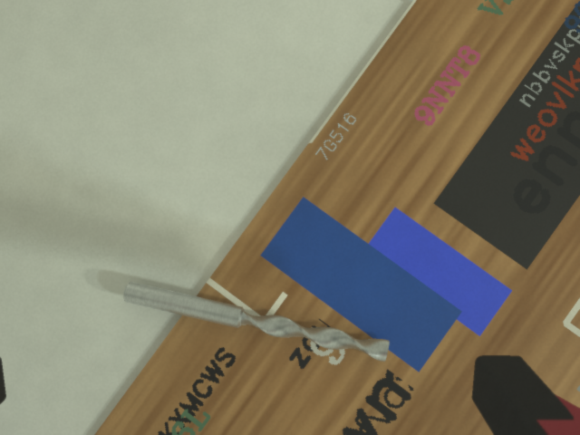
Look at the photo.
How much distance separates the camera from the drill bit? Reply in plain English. I'd say 14.4 cm.
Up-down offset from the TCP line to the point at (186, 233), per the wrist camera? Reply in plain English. Should be 1.9 cm up.
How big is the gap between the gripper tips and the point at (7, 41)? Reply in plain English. It's 12.4 cm.
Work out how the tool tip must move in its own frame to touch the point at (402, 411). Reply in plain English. The move is 4.2 cm right, 2.8 cm down and 3.1 cm forward.
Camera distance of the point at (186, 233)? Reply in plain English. Maybe 15.3 cm.
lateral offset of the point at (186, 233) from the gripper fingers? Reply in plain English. Close to 1.9 cm left.
